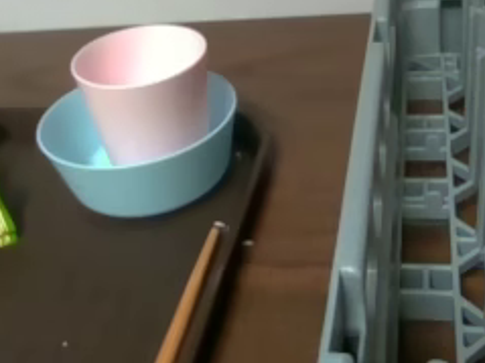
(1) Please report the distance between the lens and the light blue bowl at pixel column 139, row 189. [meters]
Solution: 0.360
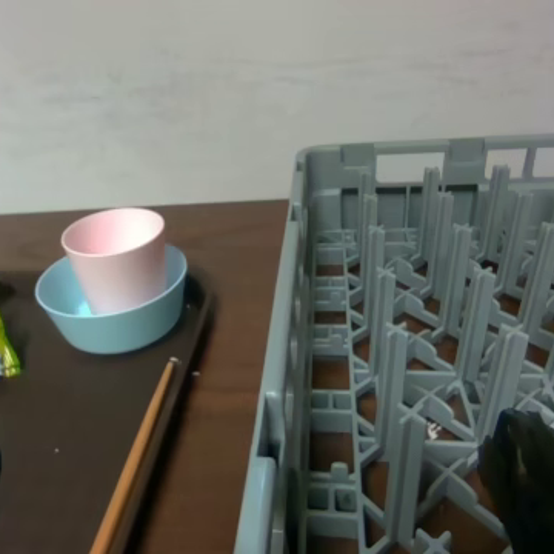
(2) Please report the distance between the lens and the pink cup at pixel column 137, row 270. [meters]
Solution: 0.353
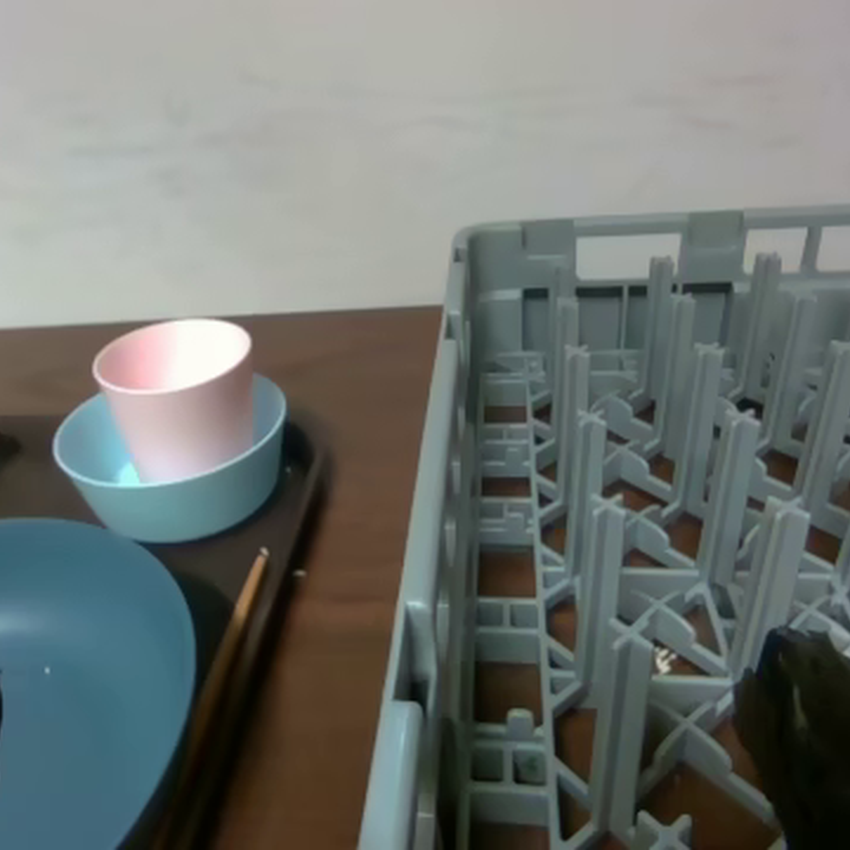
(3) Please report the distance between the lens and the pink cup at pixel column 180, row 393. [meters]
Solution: 0.339
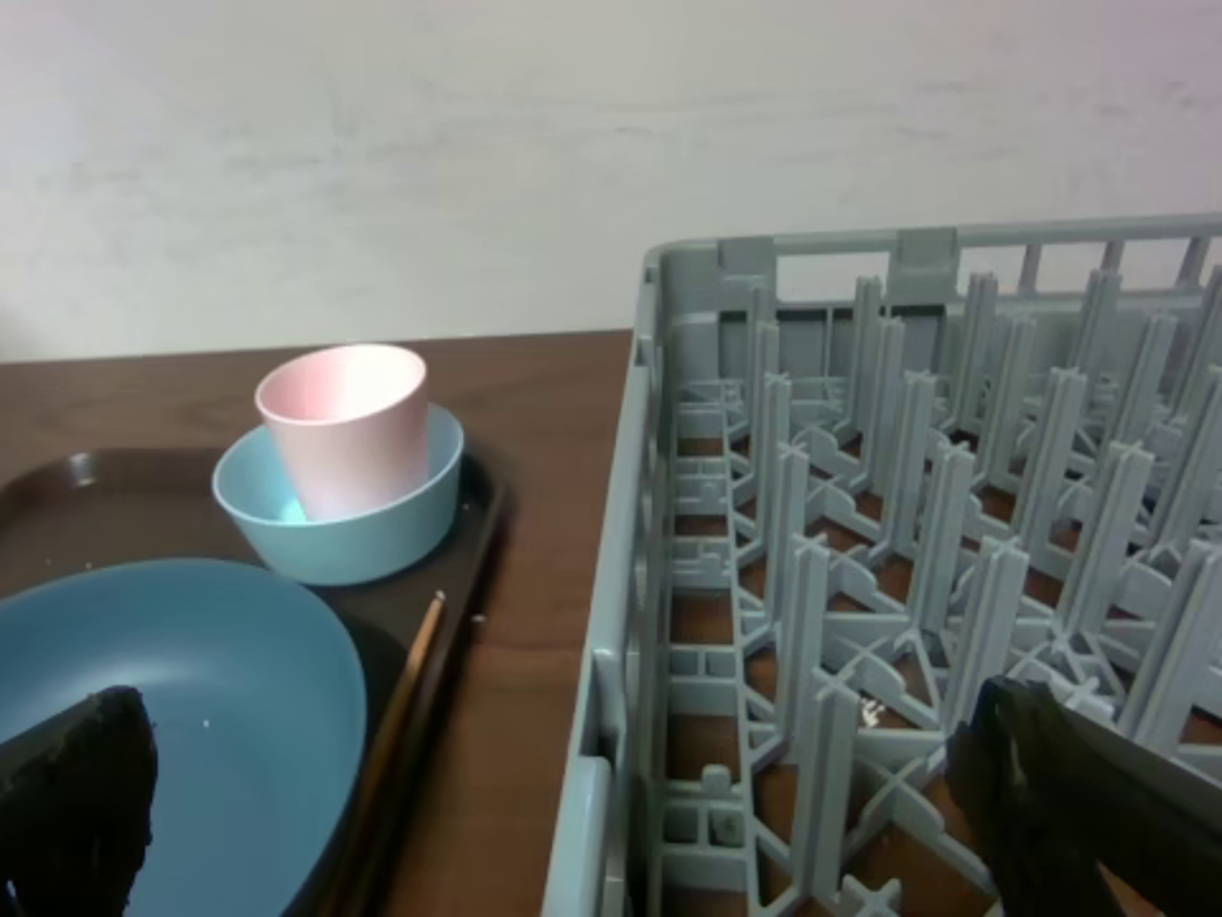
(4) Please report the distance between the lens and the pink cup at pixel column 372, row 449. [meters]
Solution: 0.350
